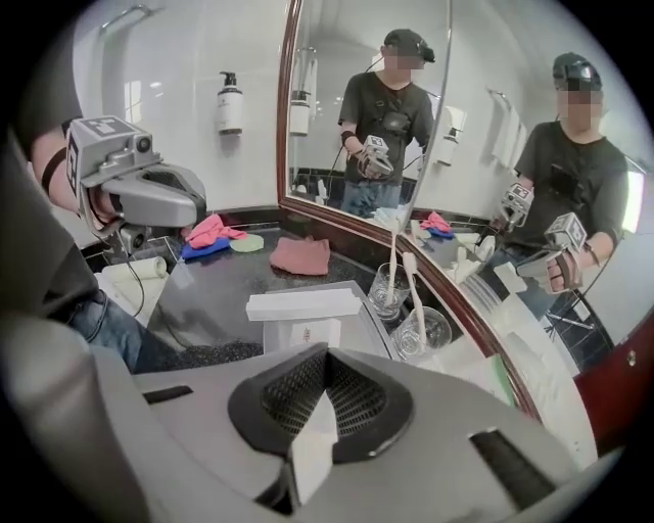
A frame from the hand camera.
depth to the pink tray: pink tray not visible
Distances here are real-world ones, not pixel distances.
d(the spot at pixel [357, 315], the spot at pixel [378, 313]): 3 in
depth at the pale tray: 10 in
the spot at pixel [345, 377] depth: 3 in
